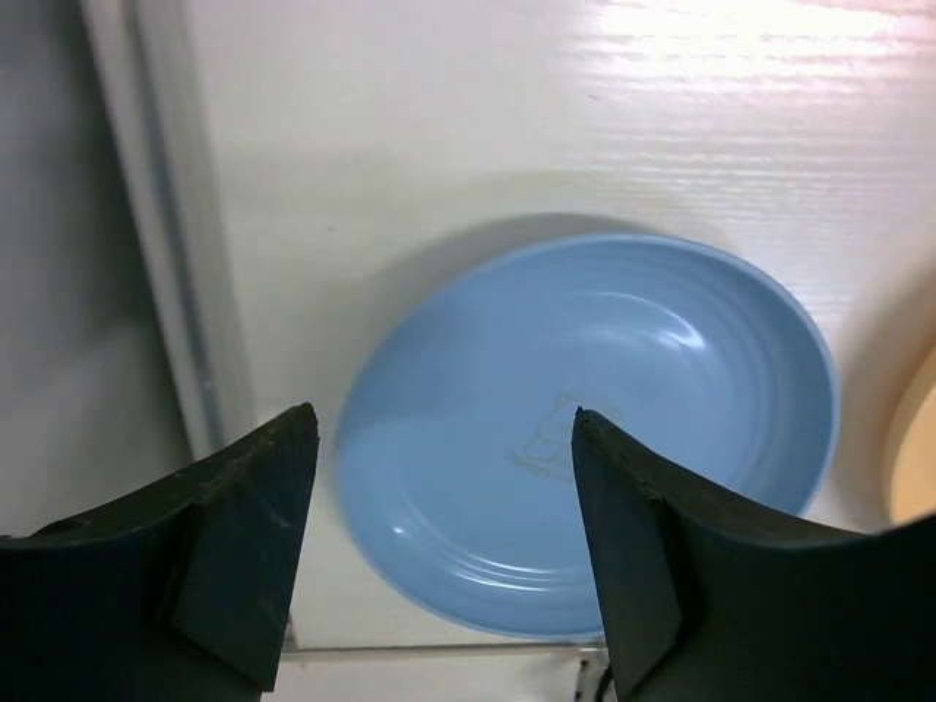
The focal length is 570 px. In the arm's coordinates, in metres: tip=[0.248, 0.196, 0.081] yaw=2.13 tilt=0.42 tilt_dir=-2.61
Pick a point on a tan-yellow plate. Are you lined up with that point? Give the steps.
Tan-yellow plate: at (911, 439)
Going straight down, the gripper lands at: (452, 313)
Gap right in the image ~ 0.190 m
Gap up in the image ~ -0.054 m
Image right, in the arm's axes = (cos(yaw), sin(yaw)) = (cos(2.13), sin(2.13)) = (-0.531, 0.848)
Image up, in the arm's axes = (-sin(yaw), cos(yaw)) = (-0.848, -0.531)
Move = gap right * image right + gap up * image up = 0.190 * (-0.531, 0.848) + (-0.054) * (-0.848, -0.531) = (-0.055, 0.190) m
New position = tip + move = (0.248, 0.196) + (-0.055, 0.190) = (0.193, 0.386) m
Distance to move = sqrt((-0.055)**2 + 0.190**2) = 0.198 m
Lined up (within 0.02 m)? 0.198 >= 0.02, so no
